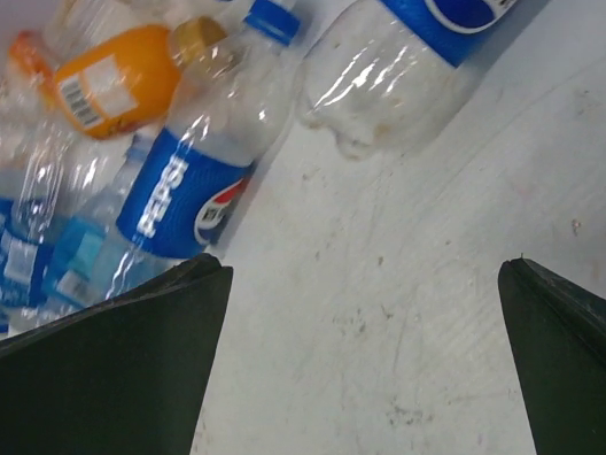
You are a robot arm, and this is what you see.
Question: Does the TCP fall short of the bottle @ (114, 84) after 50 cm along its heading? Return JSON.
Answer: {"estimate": false}

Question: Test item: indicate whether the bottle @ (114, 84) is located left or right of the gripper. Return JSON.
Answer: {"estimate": "left"}

